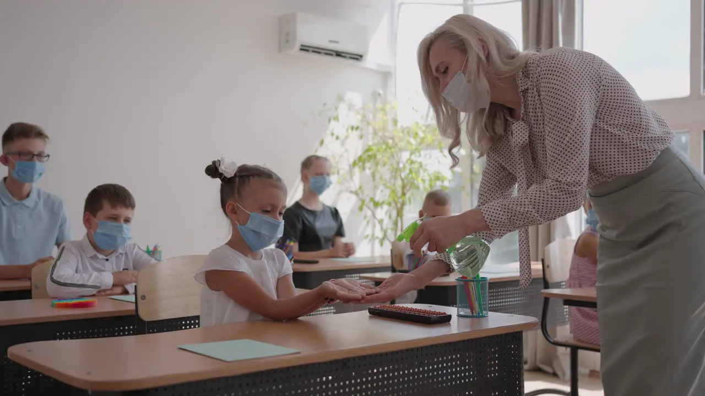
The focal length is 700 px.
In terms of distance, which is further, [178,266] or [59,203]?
[59,203]

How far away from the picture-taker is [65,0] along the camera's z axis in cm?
469

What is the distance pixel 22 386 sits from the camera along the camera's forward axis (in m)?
2.37

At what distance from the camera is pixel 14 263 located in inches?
150

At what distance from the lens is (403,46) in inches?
261

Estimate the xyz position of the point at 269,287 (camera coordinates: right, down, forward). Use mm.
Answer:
(-265, 288, 2242)

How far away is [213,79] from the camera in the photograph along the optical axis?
5438 millimetres

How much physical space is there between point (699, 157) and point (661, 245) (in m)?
3.17

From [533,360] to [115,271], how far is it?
3.16m

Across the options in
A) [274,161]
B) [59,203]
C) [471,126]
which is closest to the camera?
[471,126]

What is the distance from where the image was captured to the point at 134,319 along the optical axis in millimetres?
2684

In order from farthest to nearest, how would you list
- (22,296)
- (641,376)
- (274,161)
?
1. (274,161)
2. (22,296)
3. (641,376)

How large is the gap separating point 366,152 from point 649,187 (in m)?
4.39

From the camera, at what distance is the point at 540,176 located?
184 centimetres

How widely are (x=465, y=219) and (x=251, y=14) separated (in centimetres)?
443

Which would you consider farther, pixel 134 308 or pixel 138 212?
pixel 138 212

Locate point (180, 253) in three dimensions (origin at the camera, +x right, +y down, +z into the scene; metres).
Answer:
(-1.28, 0.41, 5.21)

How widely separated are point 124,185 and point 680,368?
4082 millimetres

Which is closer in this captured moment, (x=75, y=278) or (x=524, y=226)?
(x=524, y=226)

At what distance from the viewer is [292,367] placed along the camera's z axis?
4.90ft

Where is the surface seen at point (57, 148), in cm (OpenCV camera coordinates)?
(-195, -33, 463)

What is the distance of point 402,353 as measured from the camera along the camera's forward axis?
171 cm

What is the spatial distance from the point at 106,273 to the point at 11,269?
656mm
